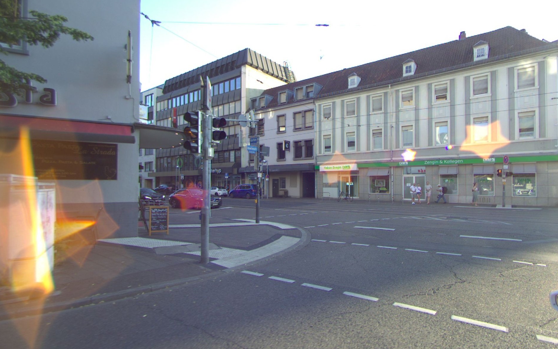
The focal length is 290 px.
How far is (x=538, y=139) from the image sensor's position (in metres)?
22.1

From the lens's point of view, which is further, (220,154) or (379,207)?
(220,154)

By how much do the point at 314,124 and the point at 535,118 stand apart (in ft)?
64.5

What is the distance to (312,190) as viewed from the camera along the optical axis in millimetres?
37825

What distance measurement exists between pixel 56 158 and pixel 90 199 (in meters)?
1.31

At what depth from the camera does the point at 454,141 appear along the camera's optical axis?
83.4 feet

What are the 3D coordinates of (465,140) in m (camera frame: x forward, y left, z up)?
(25.01, -16.01, 2.85)

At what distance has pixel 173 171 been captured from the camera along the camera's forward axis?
49672 millimetres

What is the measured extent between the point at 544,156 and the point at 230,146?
113 ft

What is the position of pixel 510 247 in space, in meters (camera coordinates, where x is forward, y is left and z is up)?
(6.92, -5.52, -1.67)

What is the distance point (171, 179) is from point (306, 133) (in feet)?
97.7

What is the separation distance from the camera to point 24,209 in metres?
4.31

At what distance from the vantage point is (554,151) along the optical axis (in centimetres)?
2112

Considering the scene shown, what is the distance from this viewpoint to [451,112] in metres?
25.7

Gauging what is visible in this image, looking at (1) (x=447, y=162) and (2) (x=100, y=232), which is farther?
(1) (x=447, y=162)

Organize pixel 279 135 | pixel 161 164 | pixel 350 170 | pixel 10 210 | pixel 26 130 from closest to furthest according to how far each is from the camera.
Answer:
1. pixel 10 210
2. pixel 26 130
3. pixel 350 170
4. pixel 279 135
5. pixel 161 164

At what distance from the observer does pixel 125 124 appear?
8344 mm

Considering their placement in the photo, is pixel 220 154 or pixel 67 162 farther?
pixel 220 154

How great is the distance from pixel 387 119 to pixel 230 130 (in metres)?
22.9

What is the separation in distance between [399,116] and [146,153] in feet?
159

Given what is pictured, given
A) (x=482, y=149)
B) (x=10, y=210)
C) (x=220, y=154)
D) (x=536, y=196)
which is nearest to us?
(x=10, y=210)

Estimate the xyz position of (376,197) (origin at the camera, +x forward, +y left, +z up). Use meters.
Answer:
(26.34, -8.85, -2.00)

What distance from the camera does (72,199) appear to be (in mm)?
7883
